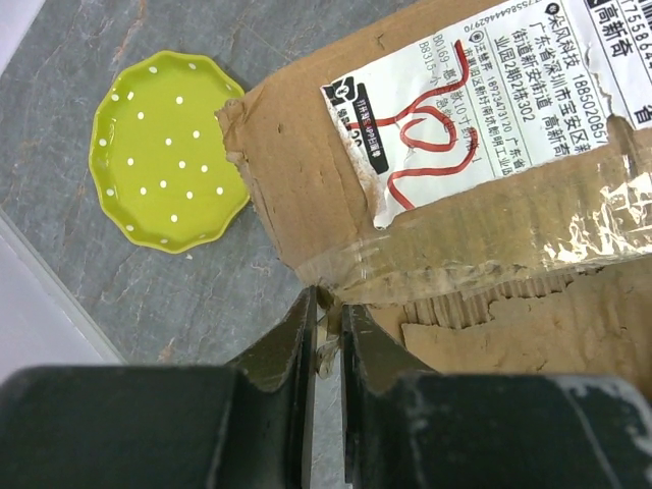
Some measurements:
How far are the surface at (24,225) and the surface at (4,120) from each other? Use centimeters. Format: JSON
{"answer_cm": 12.9}
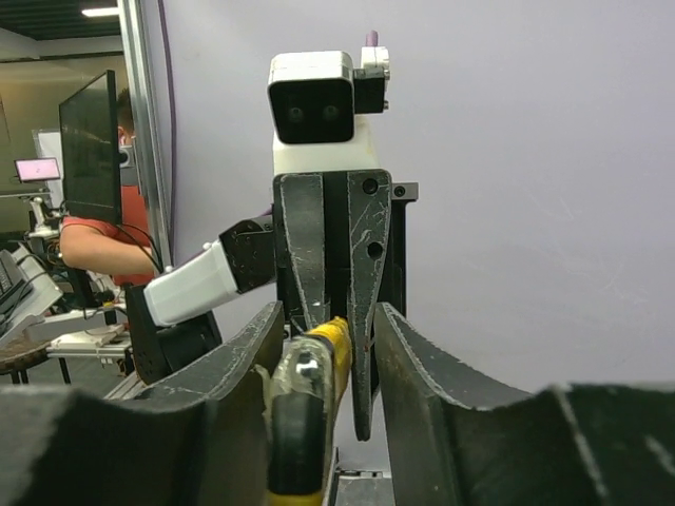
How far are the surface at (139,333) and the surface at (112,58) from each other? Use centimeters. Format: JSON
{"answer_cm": 443.7}
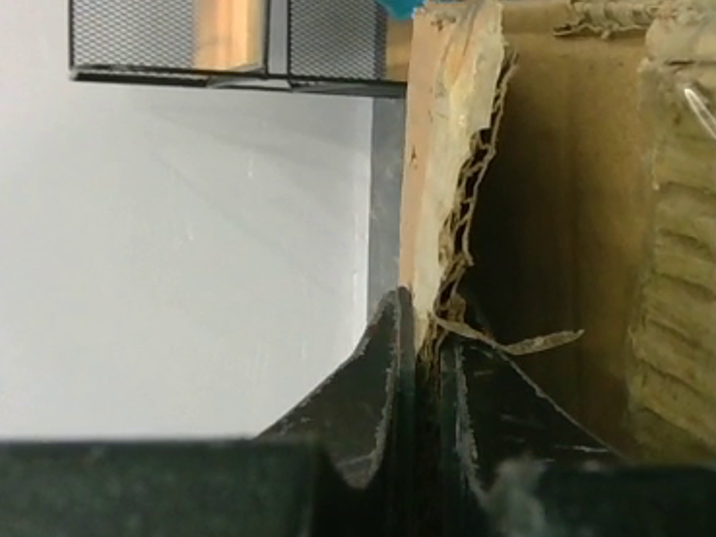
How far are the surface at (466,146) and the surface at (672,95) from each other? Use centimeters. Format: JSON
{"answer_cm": 3.1}
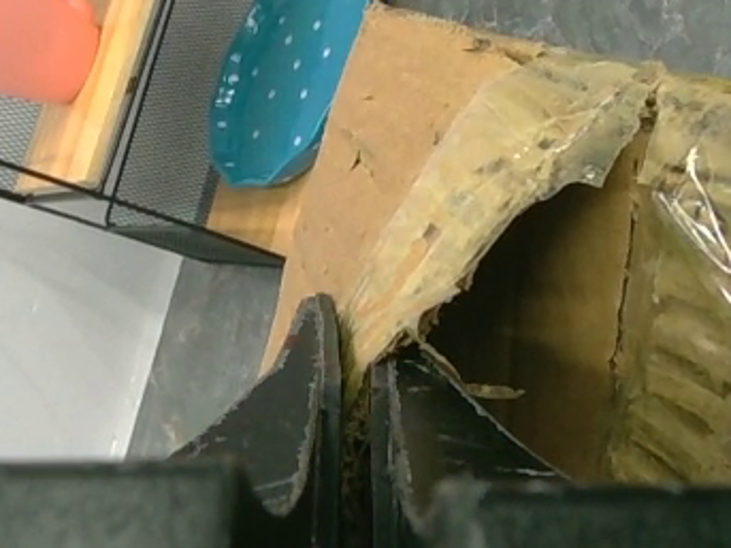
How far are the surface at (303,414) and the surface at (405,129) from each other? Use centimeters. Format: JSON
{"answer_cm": 6.4}
